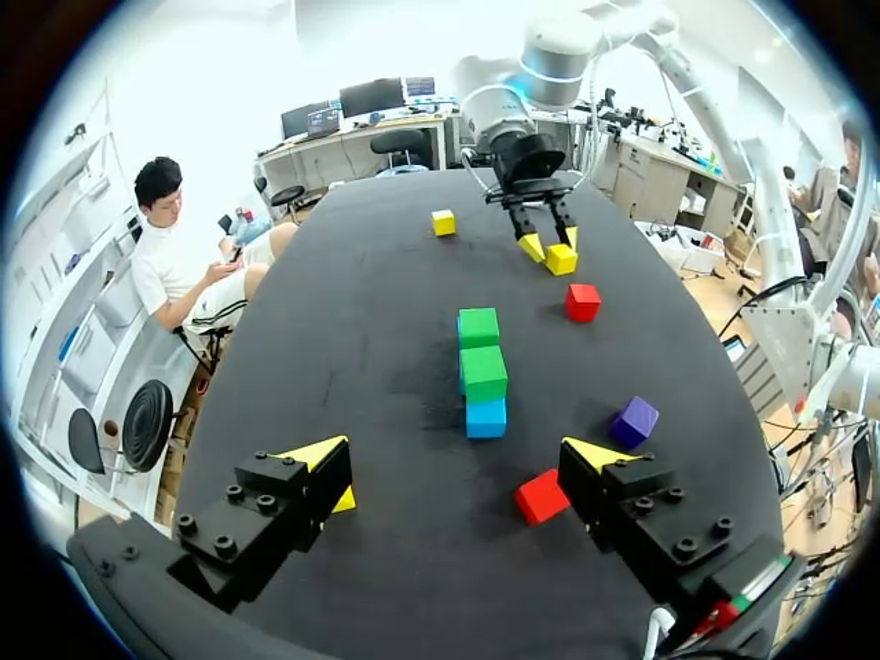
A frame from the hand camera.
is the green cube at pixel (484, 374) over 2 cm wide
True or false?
true

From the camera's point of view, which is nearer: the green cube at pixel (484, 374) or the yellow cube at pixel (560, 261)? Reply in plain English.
Of the green cube at pixel (484, 374) and the yellow cube at pixel (560, 261), the lower depth value goes to the green cube.

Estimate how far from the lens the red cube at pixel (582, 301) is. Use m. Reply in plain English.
The camera sees the red cube at pixel (582, 301) at a depth of 0.288 m.

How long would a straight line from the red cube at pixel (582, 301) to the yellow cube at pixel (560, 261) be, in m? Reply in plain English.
The straight-line distance between the red cube at pixel (582, 301) and the yellow cube at pixel (560, 261) is 0.084 m.

